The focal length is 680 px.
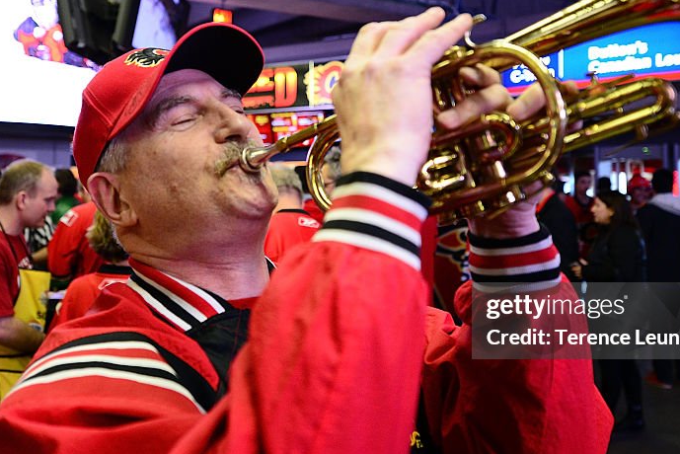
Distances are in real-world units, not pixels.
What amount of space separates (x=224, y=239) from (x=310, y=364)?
0.55 m

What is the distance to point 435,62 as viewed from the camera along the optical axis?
883 millimetres

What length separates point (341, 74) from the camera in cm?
86

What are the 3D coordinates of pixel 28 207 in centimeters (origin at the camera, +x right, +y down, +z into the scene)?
(-157, -10, 349)

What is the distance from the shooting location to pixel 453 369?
132 centimetres

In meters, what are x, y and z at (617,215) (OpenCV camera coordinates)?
(2.11, -0.09, 5.03)

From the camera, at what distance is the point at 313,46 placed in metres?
10.6

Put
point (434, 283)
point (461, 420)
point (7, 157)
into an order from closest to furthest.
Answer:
point (461, 420)
point (434, 283)
point (7, 157)

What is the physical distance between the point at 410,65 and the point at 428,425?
777 millimetres

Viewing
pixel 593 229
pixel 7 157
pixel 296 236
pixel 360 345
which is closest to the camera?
pixel 360 345

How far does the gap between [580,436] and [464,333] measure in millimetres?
273

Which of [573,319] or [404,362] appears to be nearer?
[404,362]

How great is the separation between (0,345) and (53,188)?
0.85m

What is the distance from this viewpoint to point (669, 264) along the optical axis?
220 inches

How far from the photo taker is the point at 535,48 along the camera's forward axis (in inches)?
41.8

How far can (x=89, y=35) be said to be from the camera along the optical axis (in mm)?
3562

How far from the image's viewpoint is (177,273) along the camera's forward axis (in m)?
1.22

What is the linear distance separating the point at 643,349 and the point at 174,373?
5600mm

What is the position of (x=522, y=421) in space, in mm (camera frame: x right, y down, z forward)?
(321, 342, 1184)

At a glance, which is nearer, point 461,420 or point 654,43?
point 461,420

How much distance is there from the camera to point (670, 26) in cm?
656

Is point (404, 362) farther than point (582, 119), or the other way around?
point (582, 119)

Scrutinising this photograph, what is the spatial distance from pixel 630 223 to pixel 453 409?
422 cm
